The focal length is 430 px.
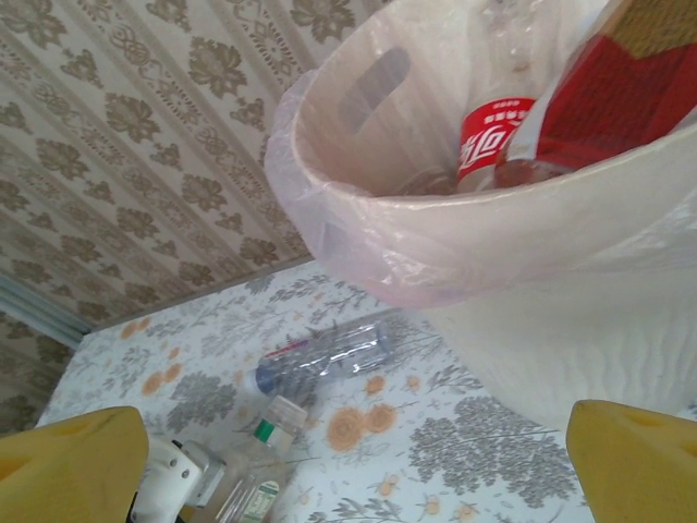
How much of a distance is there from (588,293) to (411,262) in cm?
7.5

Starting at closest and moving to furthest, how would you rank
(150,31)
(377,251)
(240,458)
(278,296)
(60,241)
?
1. (377,251)
2. (240,458)
3. (150,31)
4. (278,296)
5. (60,241)

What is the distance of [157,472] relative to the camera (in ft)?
1.16

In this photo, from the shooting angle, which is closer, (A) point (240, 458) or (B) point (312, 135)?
(B) point (312, 135)

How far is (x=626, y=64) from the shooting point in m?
0.17

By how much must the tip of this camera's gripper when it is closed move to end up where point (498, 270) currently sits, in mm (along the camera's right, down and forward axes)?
(58, -32, 77)

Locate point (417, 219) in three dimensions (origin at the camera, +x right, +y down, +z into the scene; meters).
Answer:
(0.026, -0.016, 0.166)

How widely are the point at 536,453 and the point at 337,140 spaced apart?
302 millimetres

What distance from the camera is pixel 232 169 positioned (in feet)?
1.92

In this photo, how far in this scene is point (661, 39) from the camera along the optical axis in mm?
164

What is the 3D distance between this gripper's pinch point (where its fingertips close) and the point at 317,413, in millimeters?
414

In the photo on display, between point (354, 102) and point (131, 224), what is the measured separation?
0.51 metres

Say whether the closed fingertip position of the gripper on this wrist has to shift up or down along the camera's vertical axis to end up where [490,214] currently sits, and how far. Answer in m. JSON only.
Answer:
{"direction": "up", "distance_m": 0.052}

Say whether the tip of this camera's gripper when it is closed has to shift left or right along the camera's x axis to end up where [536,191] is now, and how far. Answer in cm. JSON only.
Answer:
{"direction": "right", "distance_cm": 6.0}

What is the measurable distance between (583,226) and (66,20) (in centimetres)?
54.9

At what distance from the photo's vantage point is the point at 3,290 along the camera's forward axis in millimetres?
791

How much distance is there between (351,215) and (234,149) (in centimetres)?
42.5

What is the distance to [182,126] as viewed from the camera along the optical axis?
0.54m

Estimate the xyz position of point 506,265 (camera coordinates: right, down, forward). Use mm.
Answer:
(61, 2, 166)

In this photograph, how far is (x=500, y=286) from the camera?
179mm

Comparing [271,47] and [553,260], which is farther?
[271,47]

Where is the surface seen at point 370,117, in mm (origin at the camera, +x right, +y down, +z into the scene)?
(15, -112, 331)

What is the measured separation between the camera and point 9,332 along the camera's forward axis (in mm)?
800

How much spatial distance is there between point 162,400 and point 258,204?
1.055 feet

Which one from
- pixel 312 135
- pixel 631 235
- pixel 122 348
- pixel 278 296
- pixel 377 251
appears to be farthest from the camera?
pixel 122 348

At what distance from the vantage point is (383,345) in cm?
49.5

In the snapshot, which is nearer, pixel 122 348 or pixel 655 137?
pixel 655 137
